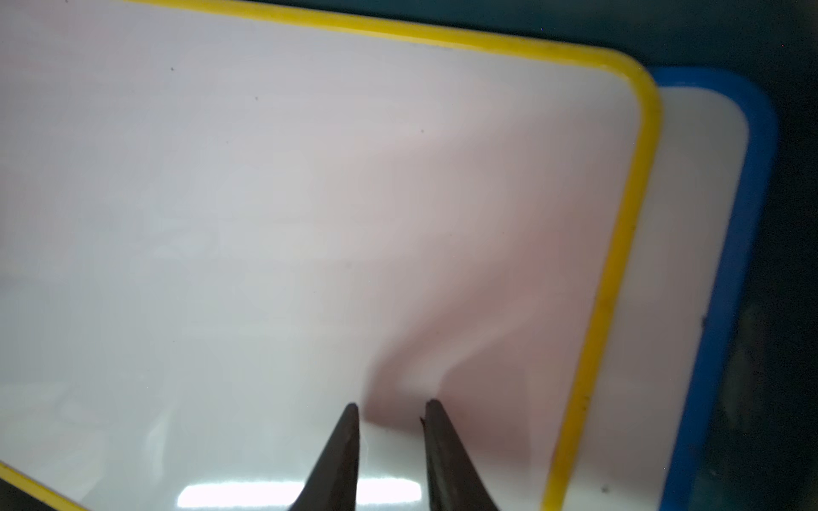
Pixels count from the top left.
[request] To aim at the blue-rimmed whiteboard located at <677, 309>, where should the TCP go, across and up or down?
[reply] 0.084 m to the right and 0.036 m up
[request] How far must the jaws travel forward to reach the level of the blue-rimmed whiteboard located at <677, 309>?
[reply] 0.008 m
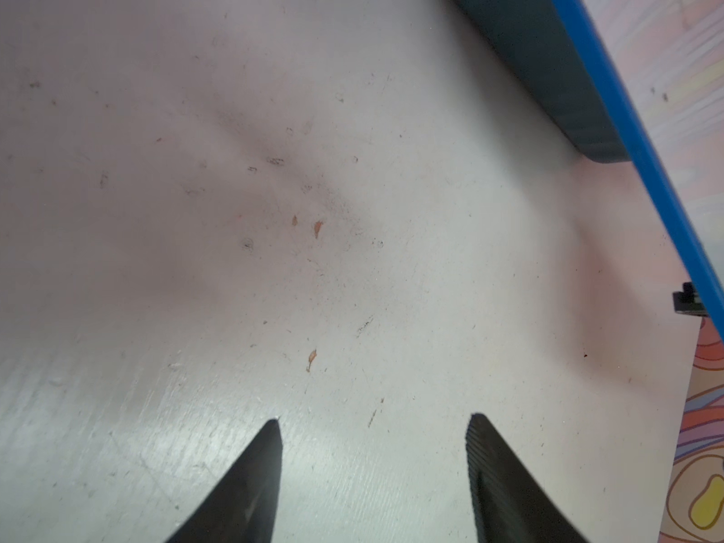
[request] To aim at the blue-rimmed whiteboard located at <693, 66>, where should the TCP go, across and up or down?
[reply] 0.144 m to the right and 0.102 m up
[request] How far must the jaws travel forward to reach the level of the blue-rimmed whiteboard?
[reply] 0.093 m
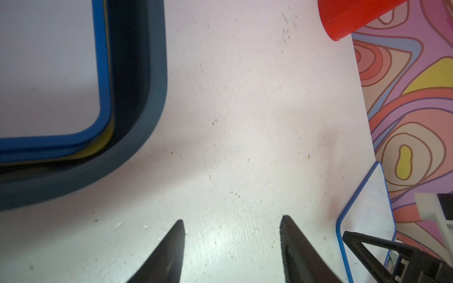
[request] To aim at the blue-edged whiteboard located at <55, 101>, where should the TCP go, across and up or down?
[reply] 0.091 m to the left and 0.067 m up
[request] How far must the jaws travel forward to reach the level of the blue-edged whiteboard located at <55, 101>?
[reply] 0.021 m
